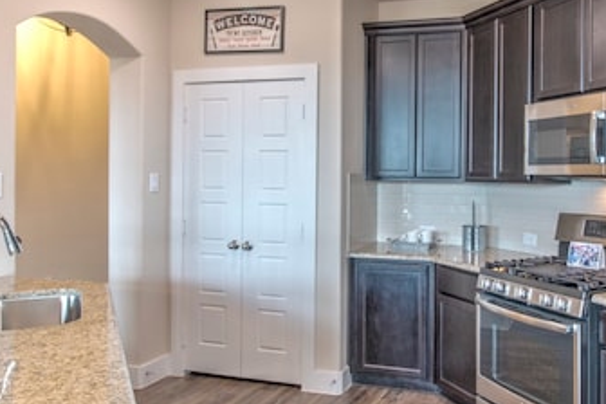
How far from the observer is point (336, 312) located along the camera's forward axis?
3.91 metres

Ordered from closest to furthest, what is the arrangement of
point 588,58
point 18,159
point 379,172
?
point 588,58, point 379,172, point 18,159

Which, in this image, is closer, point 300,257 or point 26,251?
point 300,257

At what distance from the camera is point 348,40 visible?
3900mm

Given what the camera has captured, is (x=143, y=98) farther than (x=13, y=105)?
Yes

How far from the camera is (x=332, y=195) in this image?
3.86 meters

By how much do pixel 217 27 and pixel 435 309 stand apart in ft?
8.00

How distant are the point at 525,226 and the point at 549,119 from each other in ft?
3.10

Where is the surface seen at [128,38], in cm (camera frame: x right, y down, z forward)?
(-109, -105, 395)

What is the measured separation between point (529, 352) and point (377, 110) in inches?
79.5

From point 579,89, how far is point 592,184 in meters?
0.67

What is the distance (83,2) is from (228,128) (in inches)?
44.9

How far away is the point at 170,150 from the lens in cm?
433

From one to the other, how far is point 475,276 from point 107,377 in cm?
230

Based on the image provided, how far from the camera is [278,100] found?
13.1 feet

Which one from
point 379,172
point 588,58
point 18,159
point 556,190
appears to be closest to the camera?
point 588,58

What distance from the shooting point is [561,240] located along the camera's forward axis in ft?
10.8

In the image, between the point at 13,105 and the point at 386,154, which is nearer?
the point at 13,105

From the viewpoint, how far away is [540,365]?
2.64 metres

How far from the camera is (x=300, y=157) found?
12.9 feet

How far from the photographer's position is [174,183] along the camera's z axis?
4.33m

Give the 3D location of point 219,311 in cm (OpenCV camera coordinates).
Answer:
(-56, 76, 424)

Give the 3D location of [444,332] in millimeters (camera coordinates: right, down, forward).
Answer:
(901, 825, 3610)
